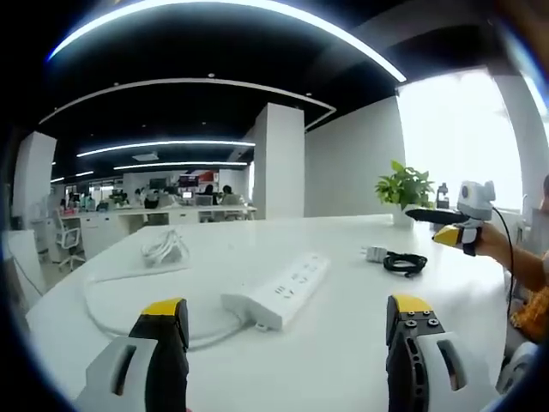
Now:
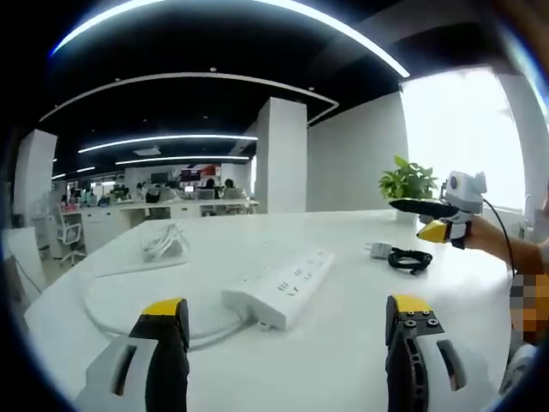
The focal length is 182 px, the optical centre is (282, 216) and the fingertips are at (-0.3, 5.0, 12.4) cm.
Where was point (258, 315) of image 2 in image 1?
[256, 317]
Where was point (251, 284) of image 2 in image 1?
[249, 288]
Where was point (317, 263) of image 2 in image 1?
[313, 267]
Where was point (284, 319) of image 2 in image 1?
[280, 321]
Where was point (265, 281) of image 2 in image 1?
[263, 285]
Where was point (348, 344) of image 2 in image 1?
[343, 344]
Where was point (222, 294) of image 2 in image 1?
[222, 298]
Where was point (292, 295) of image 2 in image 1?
[289, 298]
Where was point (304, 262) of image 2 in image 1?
[301, 266]
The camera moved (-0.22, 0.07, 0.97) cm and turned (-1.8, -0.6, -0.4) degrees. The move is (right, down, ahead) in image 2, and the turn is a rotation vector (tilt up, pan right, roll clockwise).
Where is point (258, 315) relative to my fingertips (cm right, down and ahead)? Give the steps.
Same point in image 1: (256, 317)
Lens distortion: too large to triangulate
Depth by eye ≈ 17.8 cm
Right of the camera ≈ -2.7 cm
Down from the camera ≈ 10.9 cm
From the fingertips = (right, down, depth) - fingertips = (-2.7, 10.9, 17.8) - (-0.3, 5.0, 12.4) = (-2.4, 5.9, 5.4) cm
Would closing now pinch that exact spot? no
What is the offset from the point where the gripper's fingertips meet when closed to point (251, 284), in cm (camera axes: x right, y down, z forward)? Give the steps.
Same point in image 1: (249, 288)
Lens distortion: small
Corrected for the turn = (249, 288) rotated by (1.8, 0.6, 0.4) degrees = (251, 281)
Shift in y = 281 - 284 = -3 px, too small to triangulate
Depth by eye ≈ 20.2 cm
Right of the camera ≈ -3.7 cm
Down from the camera ≈ 8.1 cm
From the fingertips = (right, down, depth) - fingertips = (-3.7, 8.1, 20.2) - (-0.3, 5.0, 12.4) = (-3.4, 3.1, 7.8) cm
Would closing now pinch that exact spot? no
